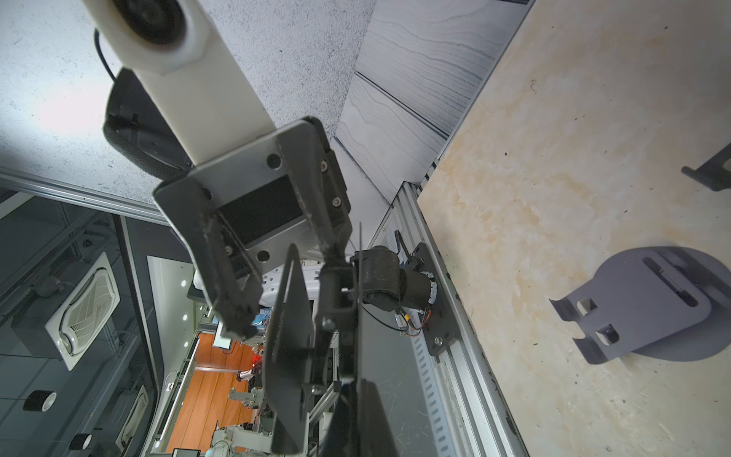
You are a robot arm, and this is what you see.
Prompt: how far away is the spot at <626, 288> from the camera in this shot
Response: 20.6 cm

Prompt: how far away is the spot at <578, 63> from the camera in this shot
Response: 29.9 cm

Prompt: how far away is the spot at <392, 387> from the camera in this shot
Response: 50.5 cm

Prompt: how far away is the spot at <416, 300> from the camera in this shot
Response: 42.5 cm

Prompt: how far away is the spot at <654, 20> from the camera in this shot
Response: 24.0 cm

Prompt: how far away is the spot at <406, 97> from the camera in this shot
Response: 52.2 cm

